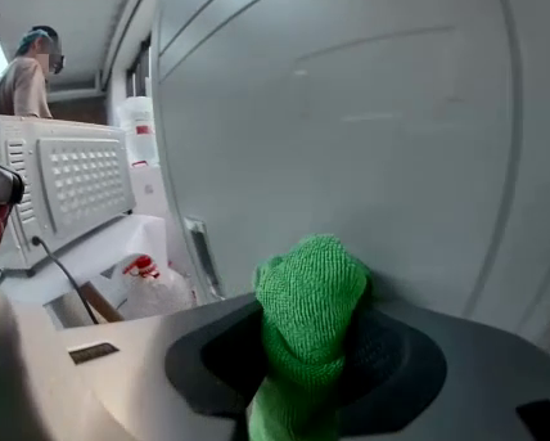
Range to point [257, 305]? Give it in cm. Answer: Roughly 8.4 centimetres.
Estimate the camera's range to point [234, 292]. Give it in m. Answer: Its depth is about 0.193 metres.
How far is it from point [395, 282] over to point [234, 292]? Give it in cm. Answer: Around 15.6 centimetres, point to point.
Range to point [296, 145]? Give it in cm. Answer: It's roughly 8.6 centimetres from the lens.
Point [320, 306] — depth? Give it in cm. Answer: Approximately 7.0 centimetres.
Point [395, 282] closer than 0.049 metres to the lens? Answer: no
